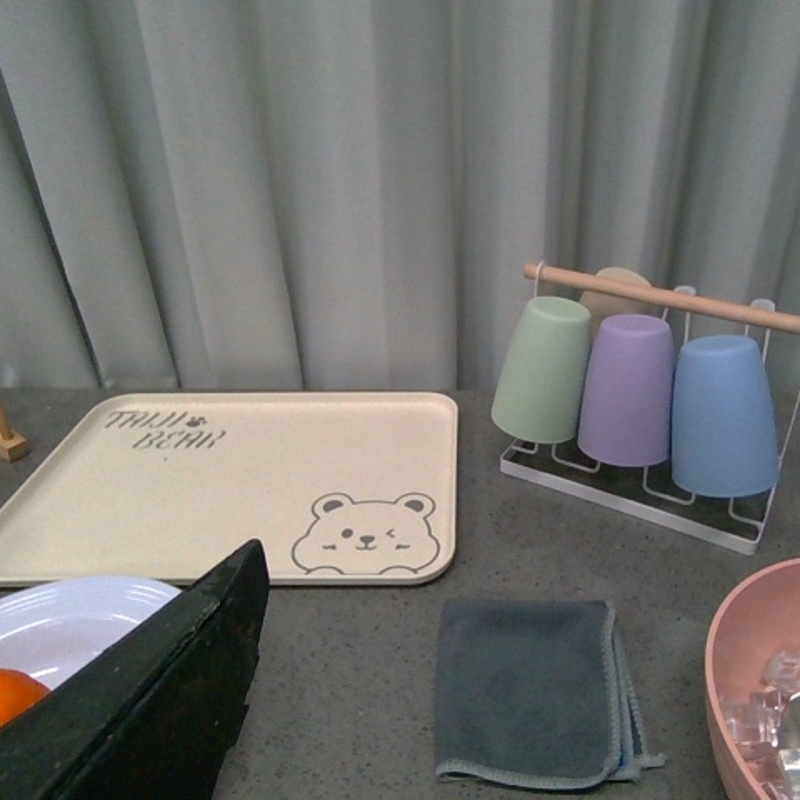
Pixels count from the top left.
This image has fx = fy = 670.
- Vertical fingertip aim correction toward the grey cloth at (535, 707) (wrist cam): down
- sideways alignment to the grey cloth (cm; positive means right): +2.9
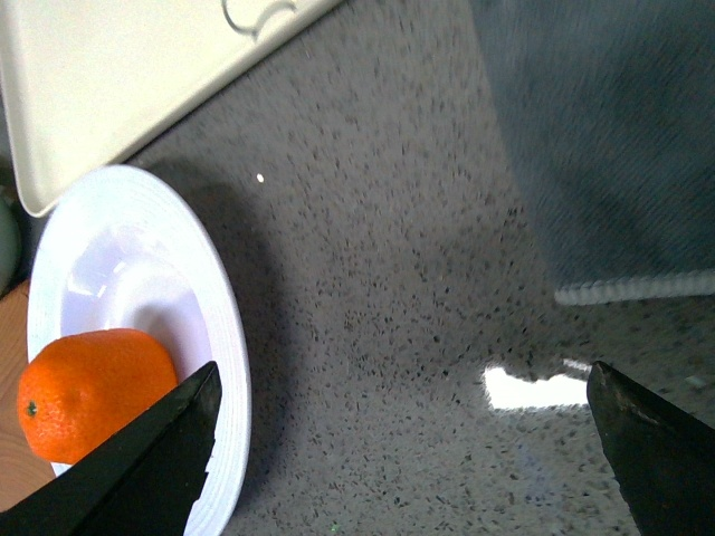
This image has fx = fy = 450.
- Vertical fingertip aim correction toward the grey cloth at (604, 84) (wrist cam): up
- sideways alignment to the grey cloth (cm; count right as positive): +6.4
